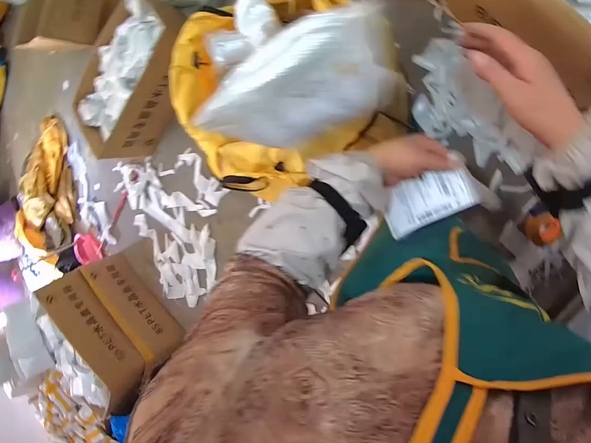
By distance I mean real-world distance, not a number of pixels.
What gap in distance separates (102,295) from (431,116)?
1.944 metres

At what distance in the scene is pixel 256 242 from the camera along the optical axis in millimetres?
368

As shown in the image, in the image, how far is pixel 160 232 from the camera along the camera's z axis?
1.759 meters

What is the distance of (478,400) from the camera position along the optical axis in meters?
0.152

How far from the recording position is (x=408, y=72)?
1086 mm

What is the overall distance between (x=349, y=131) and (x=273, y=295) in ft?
1.438

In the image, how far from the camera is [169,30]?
3.857ft

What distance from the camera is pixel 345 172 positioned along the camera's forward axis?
0.397m

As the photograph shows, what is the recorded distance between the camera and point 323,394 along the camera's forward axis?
165 millimetres

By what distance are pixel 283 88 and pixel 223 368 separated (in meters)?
0.263

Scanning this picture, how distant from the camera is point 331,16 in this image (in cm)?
27.1

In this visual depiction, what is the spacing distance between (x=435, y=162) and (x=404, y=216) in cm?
9.0

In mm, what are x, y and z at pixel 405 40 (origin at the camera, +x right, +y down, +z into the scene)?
(382, -678, 1061)

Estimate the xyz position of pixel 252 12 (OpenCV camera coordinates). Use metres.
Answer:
(-0.121, -0.450, 0.630)

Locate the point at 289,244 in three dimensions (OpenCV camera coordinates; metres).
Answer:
(-0.007, 0.025, 0.368)

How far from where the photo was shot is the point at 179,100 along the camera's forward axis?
2.451ft
